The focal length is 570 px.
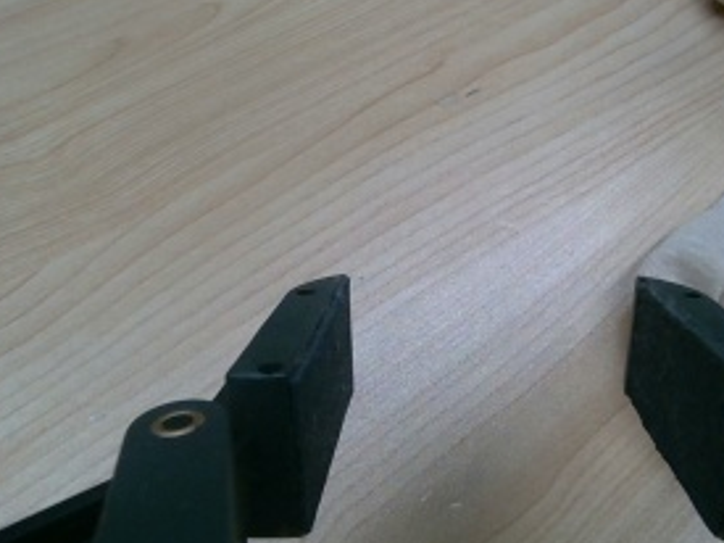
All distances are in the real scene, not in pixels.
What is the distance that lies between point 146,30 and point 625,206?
0.204m

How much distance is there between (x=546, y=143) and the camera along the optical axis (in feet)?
0.629

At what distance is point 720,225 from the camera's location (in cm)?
15.9

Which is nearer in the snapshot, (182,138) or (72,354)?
(72,354)

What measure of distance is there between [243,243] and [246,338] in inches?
1.31

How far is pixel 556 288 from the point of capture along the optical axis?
0.522 feet

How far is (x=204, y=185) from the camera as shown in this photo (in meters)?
0.197

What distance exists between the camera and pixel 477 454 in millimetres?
136

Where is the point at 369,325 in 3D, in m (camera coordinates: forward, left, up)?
(0.160, -0.003, -0.015)

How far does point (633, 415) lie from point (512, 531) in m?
0.043

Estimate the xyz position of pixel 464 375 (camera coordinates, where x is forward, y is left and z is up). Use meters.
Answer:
(0.148, -0.027, -0.028)

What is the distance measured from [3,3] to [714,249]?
300 mm

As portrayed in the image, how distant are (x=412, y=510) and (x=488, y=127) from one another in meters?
0.130

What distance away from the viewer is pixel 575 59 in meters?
0.216

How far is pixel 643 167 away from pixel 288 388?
0.158 meters

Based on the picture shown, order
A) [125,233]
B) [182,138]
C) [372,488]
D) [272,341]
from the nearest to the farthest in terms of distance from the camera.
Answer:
[272,341] → [372,488] → [125,233] → [182,138]

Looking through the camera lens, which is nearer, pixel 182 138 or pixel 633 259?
pixel 633 259

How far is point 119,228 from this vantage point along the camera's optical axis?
0.623 feet

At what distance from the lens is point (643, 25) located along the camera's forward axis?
8.83 inches

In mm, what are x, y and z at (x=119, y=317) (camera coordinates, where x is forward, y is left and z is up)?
(170, 68, -13)

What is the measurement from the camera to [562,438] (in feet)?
0.444

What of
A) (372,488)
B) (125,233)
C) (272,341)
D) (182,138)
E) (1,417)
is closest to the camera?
(272,341)

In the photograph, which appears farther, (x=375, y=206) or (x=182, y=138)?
(x=182, y=138)
